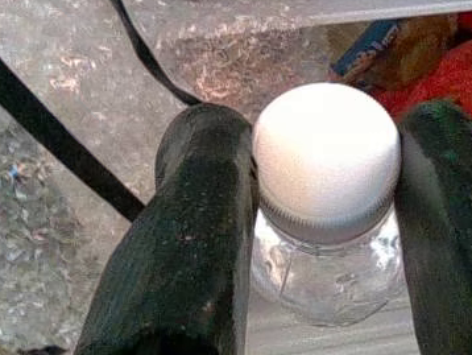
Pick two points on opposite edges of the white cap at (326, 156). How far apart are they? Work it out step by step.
True size ≈ 2.8 cm
Opposite edges: (326, 83), (326, 243)
Size in pixels = 243 - 83 = 160 px
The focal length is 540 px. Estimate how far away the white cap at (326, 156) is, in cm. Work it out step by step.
Distance from the camera = focal length · true size / size in pixels = 540 · 2.8 / 160 = 9.4 cm
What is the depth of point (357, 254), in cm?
10.6
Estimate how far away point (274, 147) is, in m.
0.09
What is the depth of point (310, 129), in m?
0.09
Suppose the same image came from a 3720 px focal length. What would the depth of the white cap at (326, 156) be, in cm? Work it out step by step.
Distance from the camera = focal length · true size / size in pixels = 3720 · 2.8 / 160 = 65.1 cm
